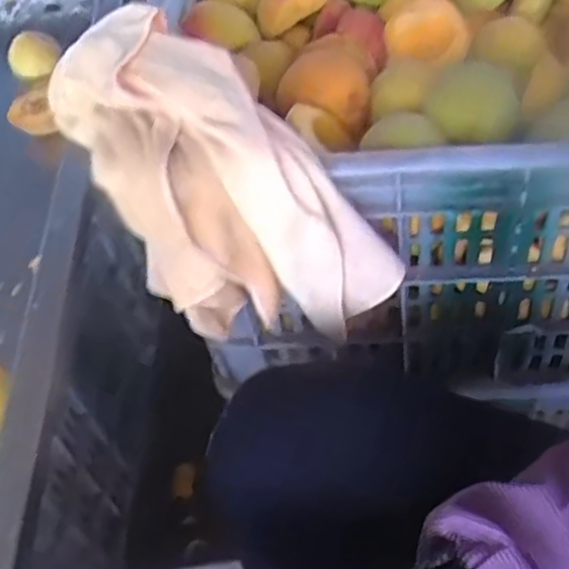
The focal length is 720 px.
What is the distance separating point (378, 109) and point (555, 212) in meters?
0.152

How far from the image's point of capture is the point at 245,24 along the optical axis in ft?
2.066

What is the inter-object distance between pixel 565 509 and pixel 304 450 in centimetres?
16.4

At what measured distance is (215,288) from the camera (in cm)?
48.7

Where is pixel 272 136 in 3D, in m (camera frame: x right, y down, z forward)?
(-0.005, -0.087, 0.438)

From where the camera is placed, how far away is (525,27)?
1.836 feet

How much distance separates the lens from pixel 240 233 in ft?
1.493

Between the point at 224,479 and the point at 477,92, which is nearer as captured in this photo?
the point at 224,479

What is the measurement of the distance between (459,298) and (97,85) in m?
0.297

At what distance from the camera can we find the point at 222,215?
449mm

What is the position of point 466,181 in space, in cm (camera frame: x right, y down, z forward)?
(11.6, -6.4, 44.7)

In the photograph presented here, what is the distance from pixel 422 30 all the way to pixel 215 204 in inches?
9.30

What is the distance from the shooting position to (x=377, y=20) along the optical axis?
1.955ft

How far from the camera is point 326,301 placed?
1.624ft

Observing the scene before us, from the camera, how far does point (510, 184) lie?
1.444 ft

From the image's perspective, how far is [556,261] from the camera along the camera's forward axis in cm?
51.6

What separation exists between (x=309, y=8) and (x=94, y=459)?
537 mm

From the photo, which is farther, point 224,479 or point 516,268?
point 516,268

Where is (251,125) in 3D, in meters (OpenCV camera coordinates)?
(-0.017, -0.094, 0.443)

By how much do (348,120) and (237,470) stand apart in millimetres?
255
